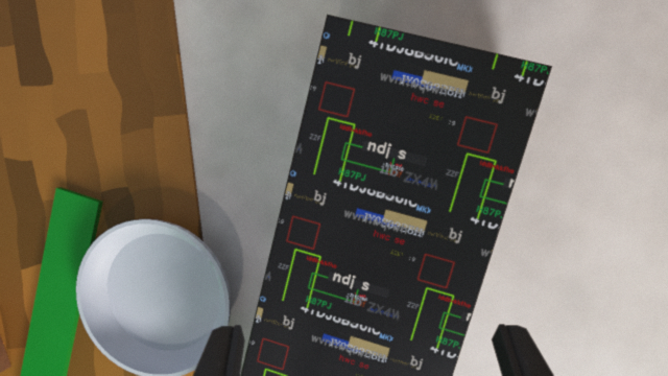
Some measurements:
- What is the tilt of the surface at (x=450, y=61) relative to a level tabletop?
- about 0°
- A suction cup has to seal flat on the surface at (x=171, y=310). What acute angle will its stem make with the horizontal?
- about 90°
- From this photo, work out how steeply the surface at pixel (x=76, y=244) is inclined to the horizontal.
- about 0°
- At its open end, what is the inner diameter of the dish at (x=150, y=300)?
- about 9 cm
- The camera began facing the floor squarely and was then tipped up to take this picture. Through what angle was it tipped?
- about 11°
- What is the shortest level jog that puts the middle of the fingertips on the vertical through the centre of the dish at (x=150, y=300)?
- about 15 cm
